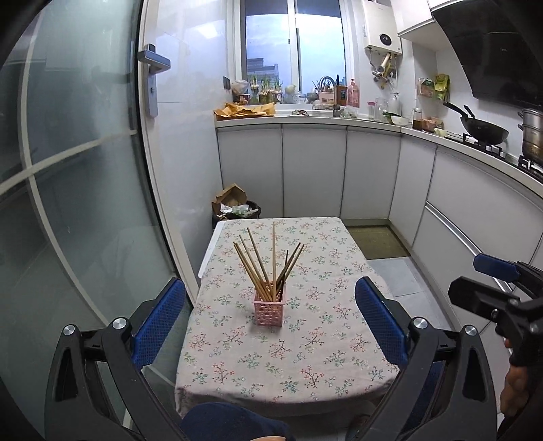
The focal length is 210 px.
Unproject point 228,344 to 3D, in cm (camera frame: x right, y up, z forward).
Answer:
(-10.9, -30.7, 45.4)

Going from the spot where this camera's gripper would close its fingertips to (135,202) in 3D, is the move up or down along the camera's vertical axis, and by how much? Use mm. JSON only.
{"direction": "up", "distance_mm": 74}

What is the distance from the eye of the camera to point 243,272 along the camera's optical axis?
2.294ft

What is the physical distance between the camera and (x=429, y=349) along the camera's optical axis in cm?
4.8

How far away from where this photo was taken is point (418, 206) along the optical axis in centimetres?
103.0

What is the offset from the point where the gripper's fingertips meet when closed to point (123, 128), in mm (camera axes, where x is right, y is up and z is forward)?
(-276, 210, 157)

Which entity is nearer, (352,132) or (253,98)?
(352,132)

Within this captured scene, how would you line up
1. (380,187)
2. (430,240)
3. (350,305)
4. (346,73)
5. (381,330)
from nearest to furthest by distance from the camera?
1. (381,330)
2. (350,305)
3. (430,240)
4. (380,187)
5. (346,73)

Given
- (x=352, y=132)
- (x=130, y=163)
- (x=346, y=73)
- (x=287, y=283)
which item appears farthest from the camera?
(x=346, y=73)

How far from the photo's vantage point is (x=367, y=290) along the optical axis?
0.315ft

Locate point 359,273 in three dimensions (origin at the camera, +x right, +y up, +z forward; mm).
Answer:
(303, -179, 663)

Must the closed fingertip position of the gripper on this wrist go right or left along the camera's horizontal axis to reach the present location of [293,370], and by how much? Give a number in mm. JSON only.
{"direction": "right", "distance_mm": 49}

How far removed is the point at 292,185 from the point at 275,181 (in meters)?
0.12

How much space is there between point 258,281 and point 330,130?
1.04 meters

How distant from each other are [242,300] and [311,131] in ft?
3.38

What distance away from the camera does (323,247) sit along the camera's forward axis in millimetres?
806

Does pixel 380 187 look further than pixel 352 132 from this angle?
Yes

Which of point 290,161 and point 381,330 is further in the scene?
point 290,161

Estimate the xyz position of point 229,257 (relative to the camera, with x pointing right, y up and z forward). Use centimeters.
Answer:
(-15.5, -13.2, 76.3)

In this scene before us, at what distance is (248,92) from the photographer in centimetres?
156.1

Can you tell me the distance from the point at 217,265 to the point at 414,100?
70.84 inches

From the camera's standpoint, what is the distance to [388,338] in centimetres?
7.1

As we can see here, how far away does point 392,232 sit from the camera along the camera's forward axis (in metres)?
1.42

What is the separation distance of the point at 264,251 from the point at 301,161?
2.342 feet

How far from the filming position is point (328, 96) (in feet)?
4.86

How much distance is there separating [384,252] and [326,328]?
956 mm

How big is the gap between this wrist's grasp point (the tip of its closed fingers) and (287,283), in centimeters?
55.1
